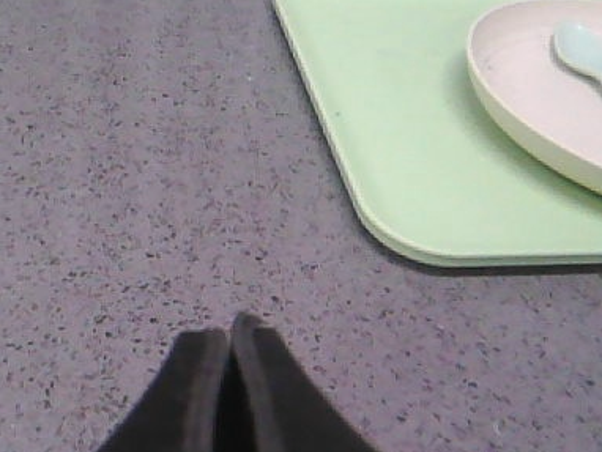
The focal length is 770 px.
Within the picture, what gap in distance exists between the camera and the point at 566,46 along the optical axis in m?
0.472

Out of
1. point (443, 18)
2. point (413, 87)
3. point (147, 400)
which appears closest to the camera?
point (147, 400)

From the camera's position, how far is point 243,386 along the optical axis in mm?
101

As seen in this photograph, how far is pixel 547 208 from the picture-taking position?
0.369 metres

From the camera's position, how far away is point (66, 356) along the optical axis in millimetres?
261

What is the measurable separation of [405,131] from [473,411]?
0.547 ft

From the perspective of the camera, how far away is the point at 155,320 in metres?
0.280

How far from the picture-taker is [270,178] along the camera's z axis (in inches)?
13.97

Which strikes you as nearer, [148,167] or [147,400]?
[147,400]

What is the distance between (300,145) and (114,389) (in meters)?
0.168

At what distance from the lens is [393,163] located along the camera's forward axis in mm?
378

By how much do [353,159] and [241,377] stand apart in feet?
0.910

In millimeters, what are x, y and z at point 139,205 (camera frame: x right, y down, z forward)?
(-69, -9, 325)

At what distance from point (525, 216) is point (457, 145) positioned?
55 mm

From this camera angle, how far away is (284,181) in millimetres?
355

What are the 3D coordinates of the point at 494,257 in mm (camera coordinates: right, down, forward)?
(77, 12, 320)

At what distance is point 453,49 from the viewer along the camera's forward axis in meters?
0.477

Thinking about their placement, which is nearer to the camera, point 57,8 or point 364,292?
point 364,292

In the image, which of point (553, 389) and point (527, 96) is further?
point (527, 96)

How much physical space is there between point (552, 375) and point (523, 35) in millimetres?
253

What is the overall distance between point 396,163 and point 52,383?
198 mm

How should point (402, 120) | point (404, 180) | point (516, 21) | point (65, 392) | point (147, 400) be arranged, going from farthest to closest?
point (516, 21), point (402, 120), point (404, 180), point (65, 392), point (147, 400)

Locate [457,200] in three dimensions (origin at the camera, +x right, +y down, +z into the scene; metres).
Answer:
(0.071, -0.012, 0.364)
